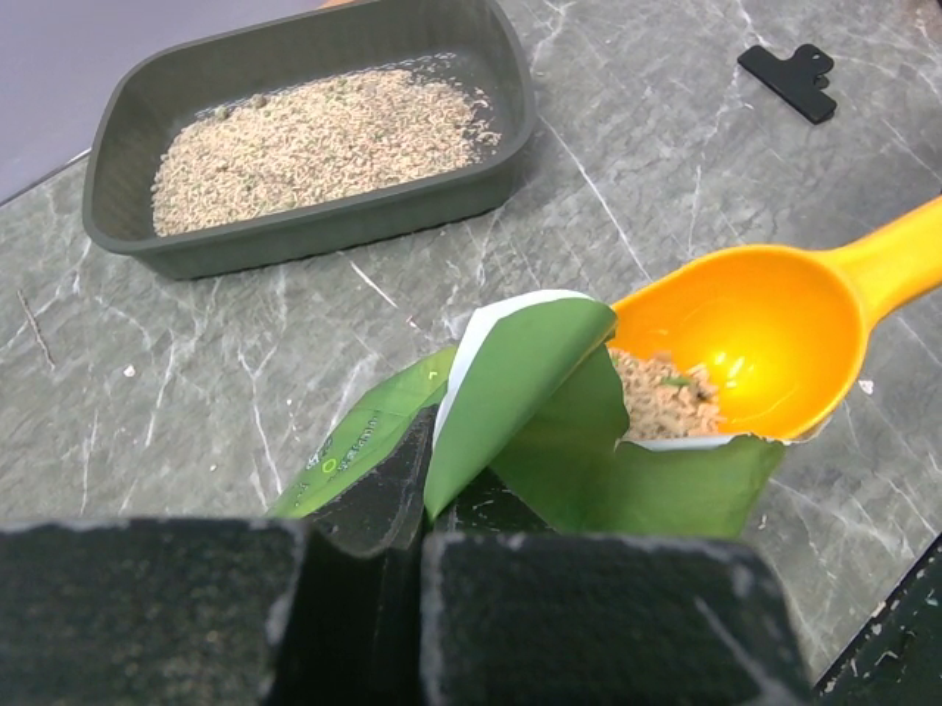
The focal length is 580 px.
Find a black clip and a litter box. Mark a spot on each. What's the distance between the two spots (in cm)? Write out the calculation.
Black clip: at (797, 77), depth ≈ 47.5 cm
Litter box: at (195, 77), depth ≈ 54.4 cm
Gap in the image plane ≈ 53.6 cm
Depth gap = 54.4 - 47.5 = 6.9 cm
Straight-line distance = √(gap in the image plane² + depth gap²) = √(53.6² + 6.9²) = 54.0 cm
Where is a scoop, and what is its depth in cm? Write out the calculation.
Location: (780, 319)
Edge pixels: (770, 244), (814, 429)
Size in the image = √((814 - 770)² + (429 - 244)²) = 190 px
Physical size ≈ 5.4 cm
Depth = focal length × physical size / size in the image = 580 × 5.4 / 190 = 16.5 cm
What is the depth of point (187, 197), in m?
0.504
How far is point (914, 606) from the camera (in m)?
0.288
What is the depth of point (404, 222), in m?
0.437
